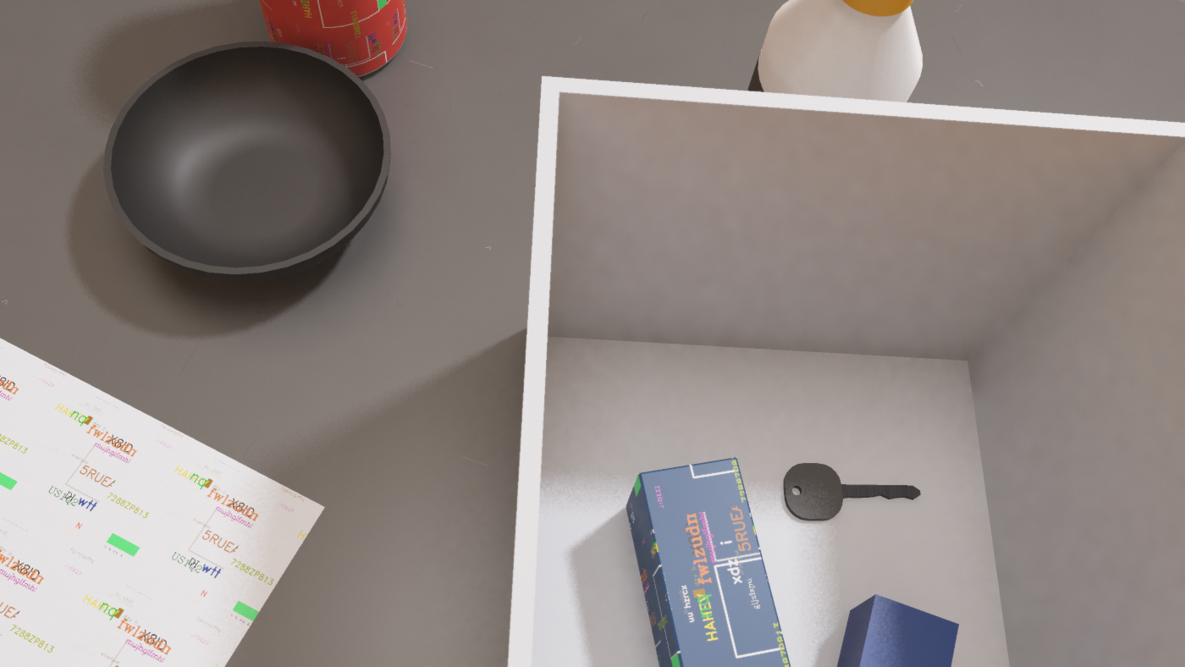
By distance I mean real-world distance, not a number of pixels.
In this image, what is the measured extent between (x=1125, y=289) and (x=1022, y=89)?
0.227 meters

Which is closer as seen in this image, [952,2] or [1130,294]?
[1130,294]

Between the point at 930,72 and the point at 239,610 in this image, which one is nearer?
the point at 239,610

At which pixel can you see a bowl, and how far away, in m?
(248, 161), 0.482 m

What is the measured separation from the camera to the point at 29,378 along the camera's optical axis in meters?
0.434

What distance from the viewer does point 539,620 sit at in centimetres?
40.7

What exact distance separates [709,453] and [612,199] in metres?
0.133

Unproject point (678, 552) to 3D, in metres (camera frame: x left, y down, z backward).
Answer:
(-0.030, 0.078, -0.376)

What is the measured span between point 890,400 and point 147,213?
328mm

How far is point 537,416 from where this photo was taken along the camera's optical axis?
0.264 meters

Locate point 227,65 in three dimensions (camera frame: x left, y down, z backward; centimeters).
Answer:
(16.3, -12.0, -47.5)

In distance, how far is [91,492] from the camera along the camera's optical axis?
1.365ft

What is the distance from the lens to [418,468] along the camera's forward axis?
43.1cm

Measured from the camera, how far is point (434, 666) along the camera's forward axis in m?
0.399

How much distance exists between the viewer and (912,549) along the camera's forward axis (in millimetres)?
430

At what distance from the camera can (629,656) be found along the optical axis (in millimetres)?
403

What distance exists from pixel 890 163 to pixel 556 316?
0.159 m
